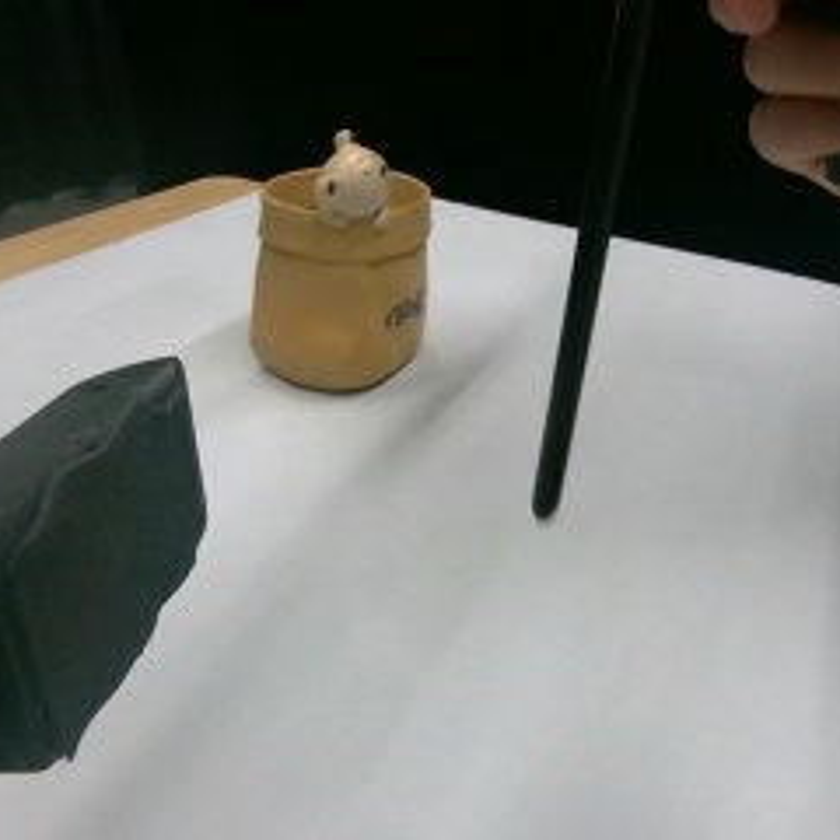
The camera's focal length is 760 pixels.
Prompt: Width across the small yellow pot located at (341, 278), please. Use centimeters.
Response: 7.0 centimeters

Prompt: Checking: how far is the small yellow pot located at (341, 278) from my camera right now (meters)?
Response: 0.304 meters

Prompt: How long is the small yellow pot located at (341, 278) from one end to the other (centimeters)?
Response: 10.3 centimeters

